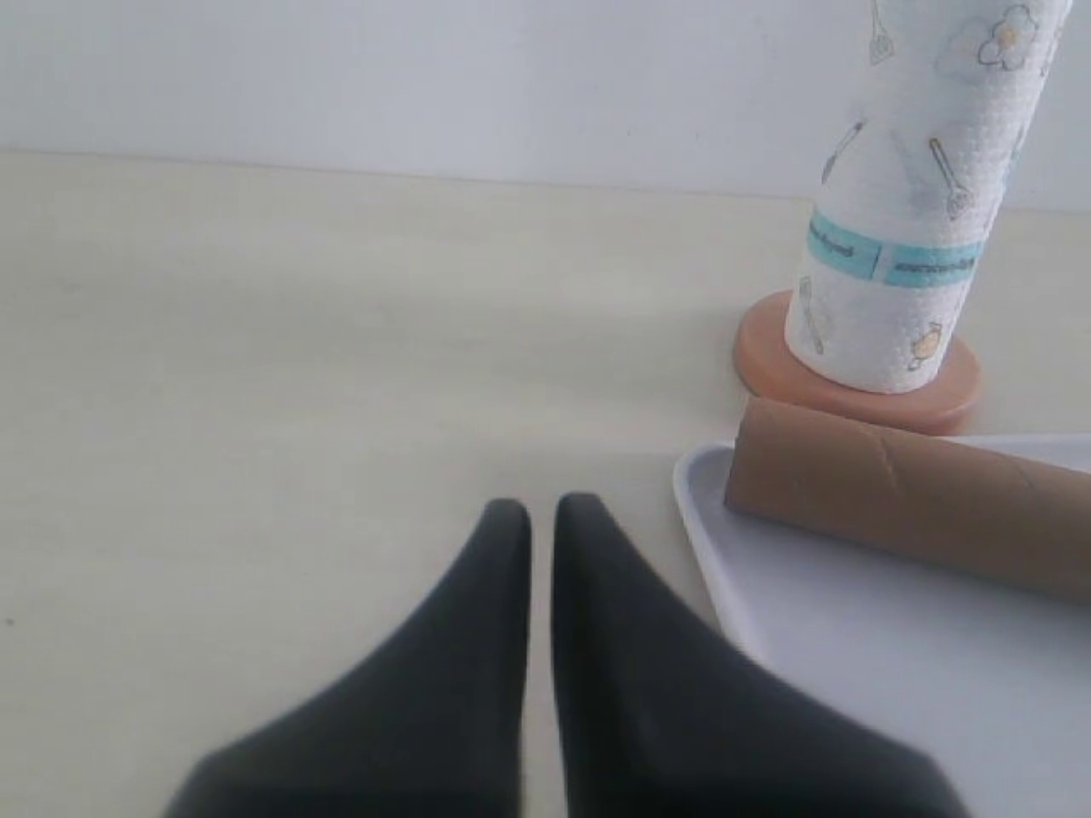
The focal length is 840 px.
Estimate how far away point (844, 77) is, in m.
0.626
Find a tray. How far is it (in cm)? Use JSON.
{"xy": [967, 668], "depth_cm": 31.6}
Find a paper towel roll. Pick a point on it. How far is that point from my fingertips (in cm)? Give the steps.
Where the fingertips would meet: at (554, 594), depth ≈ 12.0 cm
Paper towel roll: at (914, 174), depth ≈ 35.1 cm
Forward = object depth − fingertip depth = 35.1 − 12.0 = 23.1 cm
Right of the fingertips ≈ 15.3 cm
Down from the fingertips ≈ -11.3 cm
Distance = √(forward² + right² + down²) = √(23.1² + 15.3² + (-11.3)²) = 29.9 cm
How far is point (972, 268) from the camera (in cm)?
39.4
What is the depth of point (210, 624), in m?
0.314
